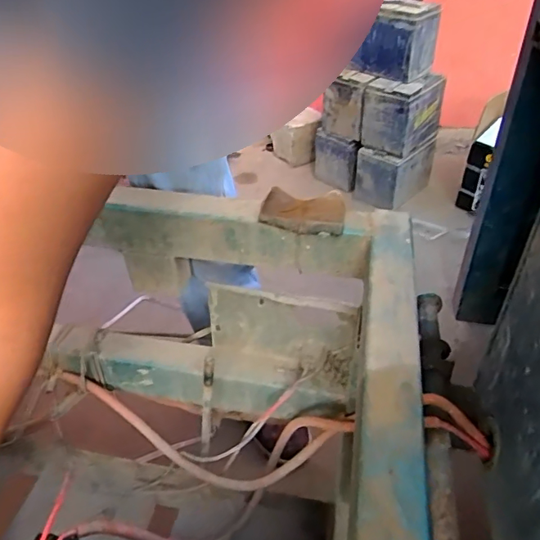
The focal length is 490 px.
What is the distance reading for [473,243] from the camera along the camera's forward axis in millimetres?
617

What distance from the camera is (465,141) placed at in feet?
6.633

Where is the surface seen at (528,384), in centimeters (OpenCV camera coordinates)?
(19.4, 8.5, 37.1)

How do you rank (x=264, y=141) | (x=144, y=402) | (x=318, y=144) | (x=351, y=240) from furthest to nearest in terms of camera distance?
(x=264, y=141) > (x=318, y=144) > (x=144, y=402) > (x=351, y=240)

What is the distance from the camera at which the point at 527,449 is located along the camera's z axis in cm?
35.9

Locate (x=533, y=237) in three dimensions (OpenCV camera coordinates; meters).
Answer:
(0.212, -0.026, 0.390)

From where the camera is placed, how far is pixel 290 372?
21.65 inches

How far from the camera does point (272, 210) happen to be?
48.6 cm

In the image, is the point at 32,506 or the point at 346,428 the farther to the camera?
the point at 32,506

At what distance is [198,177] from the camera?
1.875 feet

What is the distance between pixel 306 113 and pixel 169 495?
1.456 metres

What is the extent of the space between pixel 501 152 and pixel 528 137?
0.106 feet

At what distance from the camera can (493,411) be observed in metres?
0.441

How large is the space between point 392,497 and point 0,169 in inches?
10.07

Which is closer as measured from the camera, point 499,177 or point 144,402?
point 499,177

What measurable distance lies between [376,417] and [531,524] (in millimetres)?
129

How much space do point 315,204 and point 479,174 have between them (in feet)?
3.658

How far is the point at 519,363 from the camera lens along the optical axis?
393 mm

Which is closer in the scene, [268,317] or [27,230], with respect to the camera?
[27,230]

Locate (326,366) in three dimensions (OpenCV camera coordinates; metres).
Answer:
(0.061, 0.102, 0.535)

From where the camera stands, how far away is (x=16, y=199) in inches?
7.33

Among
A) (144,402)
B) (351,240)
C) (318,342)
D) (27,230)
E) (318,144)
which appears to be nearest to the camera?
(27,230)

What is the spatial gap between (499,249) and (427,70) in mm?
1064
